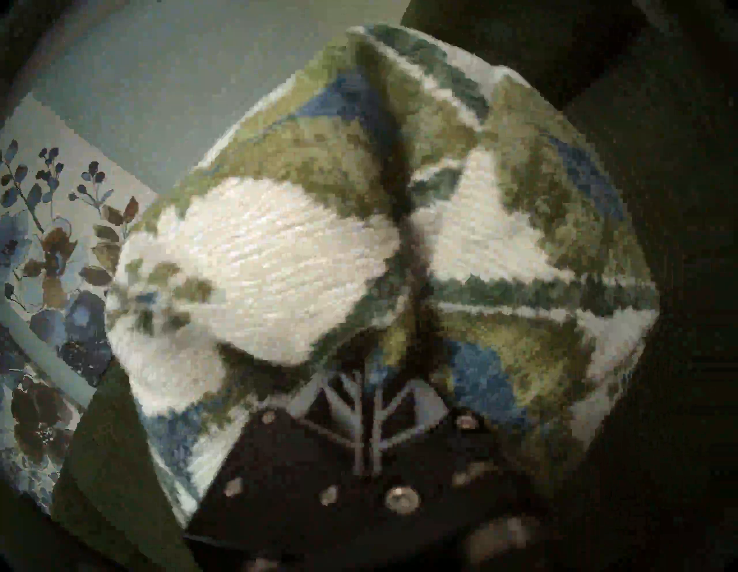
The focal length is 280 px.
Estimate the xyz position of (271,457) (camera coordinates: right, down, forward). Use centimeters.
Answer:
(-2.5, 4.3, 6.6)

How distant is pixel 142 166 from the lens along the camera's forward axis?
0.852 meters

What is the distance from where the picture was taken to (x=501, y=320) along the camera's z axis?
0.089m

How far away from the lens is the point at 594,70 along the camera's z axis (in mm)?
235

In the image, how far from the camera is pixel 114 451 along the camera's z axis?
0.415 m

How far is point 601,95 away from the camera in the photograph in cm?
23.0

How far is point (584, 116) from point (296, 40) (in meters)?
1.527

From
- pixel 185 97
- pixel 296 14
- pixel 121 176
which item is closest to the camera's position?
pixel 121 176

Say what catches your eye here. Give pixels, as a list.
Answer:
- pinched fabric [279, 260]

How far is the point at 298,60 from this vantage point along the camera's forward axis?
46.55 inches

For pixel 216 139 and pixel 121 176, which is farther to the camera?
pixel 216 139

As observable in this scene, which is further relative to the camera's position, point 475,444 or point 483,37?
point 483,37

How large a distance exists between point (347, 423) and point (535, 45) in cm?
38.2

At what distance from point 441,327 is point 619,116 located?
0.956ft

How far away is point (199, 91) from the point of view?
3.201 ft

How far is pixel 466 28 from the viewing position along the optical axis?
0.268 meters

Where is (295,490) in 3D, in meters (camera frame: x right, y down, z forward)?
(-0.016, 0.045, 0.057)

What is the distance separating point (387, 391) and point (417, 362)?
0.014 metres
